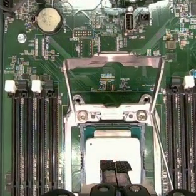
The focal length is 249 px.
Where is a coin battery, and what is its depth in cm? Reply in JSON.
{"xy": [49, 20], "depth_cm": 20.2}
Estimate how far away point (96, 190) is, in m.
0.104
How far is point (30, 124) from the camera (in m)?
0.198
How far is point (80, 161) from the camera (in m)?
0.197
